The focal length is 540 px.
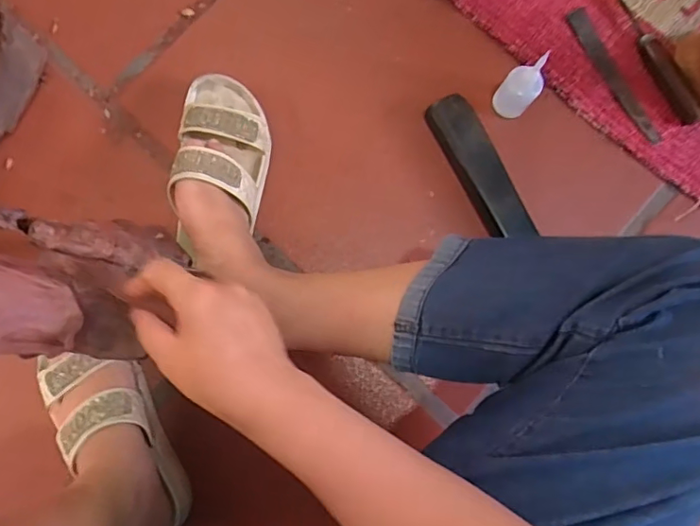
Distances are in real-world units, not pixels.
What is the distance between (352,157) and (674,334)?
348 mm

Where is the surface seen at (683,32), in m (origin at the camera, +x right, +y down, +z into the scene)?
(0.358, -0.248, 0.611)

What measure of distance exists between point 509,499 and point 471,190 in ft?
1.014

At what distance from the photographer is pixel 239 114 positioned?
0.527 meters

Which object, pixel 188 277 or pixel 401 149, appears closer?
pixel 188 277

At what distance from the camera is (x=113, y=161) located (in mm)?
569

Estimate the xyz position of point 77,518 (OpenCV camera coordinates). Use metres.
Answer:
(-0.190, 0.178, 0.368)

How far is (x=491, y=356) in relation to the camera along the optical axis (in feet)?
1.273

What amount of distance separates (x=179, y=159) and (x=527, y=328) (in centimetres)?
33.0

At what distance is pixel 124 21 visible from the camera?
58.5 centimetres

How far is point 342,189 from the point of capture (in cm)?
57.9

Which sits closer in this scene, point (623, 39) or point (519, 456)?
point (519, 456)

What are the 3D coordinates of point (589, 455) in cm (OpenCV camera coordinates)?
(14.3, 11.5, 33.6)

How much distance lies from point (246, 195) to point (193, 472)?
28.7cm

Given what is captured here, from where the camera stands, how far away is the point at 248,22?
0.589 meters

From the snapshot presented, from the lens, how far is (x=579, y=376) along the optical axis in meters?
0.355

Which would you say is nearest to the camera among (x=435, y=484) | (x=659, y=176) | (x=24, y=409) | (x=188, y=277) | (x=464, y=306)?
(x=435, y=484)

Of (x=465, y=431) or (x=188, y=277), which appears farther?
(x=465, y=431)

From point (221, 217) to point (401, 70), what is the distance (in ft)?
0.862

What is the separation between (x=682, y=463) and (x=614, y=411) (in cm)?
4.3

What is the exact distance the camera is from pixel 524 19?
60.8 cm

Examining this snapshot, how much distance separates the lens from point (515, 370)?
0.388 metres

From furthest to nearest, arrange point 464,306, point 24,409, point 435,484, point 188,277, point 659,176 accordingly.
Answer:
point 659,176 > point 24,409 > point 464,306 > point 188,277 > point 435,484
